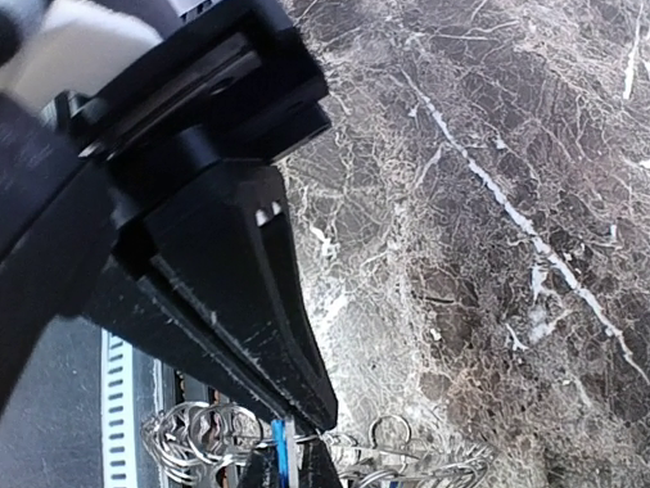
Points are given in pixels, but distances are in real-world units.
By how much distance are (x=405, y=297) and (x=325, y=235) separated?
7.2cm

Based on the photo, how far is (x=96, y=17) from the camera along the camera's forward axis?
5.8cm

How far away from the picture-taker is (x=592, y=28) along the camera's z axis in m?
0.276

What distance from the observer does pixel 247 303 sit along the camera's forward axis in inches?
3.62

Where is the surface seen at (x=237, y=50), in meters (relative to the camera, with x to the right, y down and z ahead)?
(-0.017, -0.038, 0.080)

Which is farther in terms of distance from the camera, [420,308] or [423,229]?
[423,229]

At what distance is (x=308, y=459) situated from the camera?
83 millimetres

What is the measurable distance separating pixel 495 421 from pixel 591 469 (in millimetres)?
60

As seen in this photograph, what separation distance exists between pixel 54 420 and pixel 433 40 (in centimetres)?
46.9

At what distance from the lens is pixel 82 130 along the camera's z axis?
7.8cm

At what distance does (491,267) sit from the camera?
243 mm

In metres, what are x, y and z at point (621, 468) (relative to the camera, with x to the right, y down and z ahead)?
(0.152, 0.112, 0.169)

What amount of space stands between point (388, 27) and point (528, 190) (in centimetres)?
20.6

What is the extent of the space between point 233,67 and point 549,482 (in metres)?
0.228

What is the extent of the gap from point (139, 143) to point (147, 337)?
4.3cm

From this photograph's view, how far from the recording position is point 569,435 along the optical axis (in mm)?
188

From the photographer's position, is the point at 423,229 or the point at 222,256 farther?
the point at 423,229

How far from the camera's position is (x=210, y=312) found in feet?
0.298

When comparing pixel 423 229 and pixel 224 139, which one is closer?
pixel 224 139

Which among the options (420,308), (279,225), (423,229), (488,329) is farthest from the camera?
(423,229)

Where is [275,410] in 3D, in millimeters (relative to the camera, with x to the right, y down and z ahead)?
(-12, 43, 108)

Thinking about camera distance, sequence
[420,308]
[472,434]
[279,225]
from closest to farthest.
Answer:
[279,225] < [472,434] < [420,308]

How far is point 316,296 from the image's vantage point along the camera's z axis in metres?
0.281
